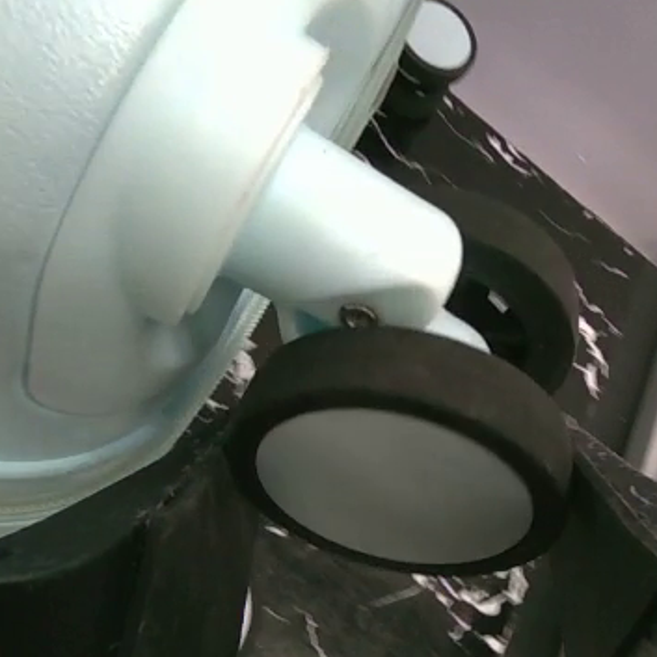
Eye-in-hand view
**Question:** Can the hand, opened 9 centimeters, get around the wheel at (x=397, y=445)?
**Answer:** Yep

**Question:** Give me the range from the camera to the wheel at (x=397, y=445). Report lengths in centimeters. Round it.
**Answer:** I'd estimate 10 centimeters.

